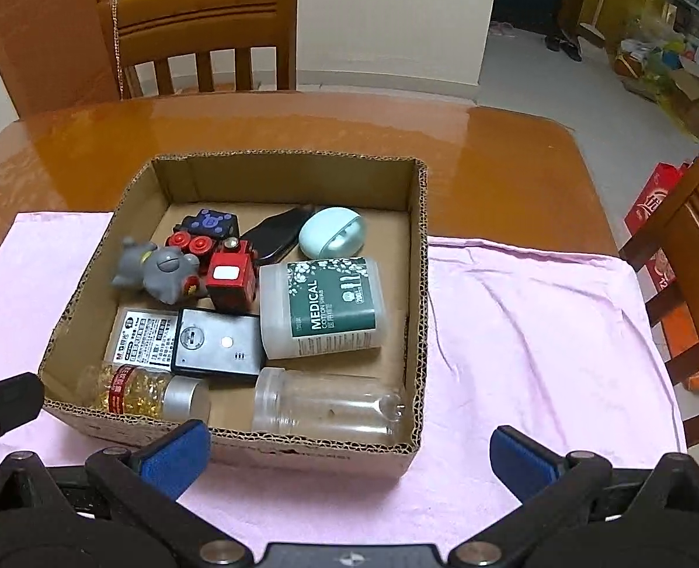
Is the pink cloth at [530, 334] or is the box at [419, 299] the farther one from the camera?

The pink cloth.

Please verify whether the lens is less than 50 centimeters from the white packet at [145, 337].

Yes.

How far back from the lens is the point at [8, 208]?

45.0 centimeters.

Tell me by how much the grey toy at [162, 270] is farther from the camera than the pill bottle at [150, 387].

4.5 centimeters.

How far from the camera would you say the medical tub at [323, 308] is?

28.4 centimeters.

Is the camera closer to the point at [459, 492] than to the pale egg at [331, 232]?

Yes.

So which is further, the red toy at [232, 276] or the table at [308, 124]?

The table.

